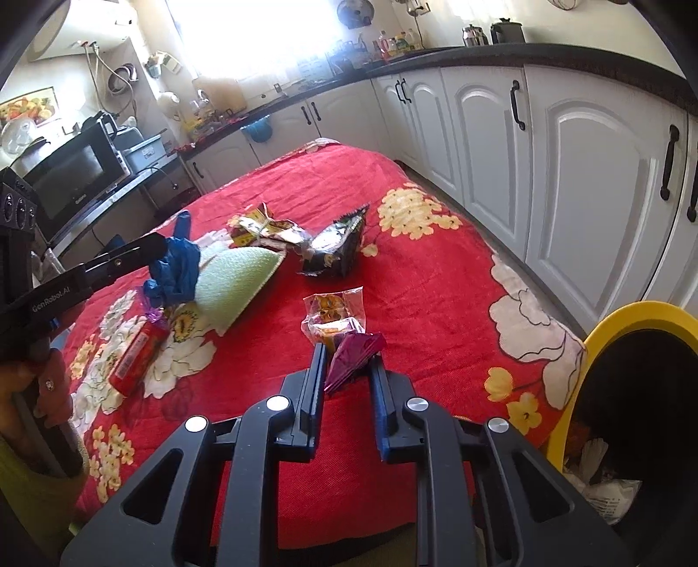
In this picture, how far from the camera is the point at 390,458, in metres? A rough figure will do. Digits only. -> 0.06
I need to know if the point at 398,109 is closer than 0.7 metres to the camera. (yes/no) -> no
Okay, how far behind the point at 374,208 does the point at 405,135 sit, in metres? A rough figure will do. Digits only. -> 0.99
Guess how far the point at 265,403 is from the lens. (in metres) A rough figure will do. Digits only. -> 0.07
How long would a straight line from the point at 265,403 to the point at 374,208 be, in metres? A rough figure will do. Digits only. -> 0.22
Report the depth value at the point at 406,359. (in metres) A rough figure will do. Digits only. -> 0.14
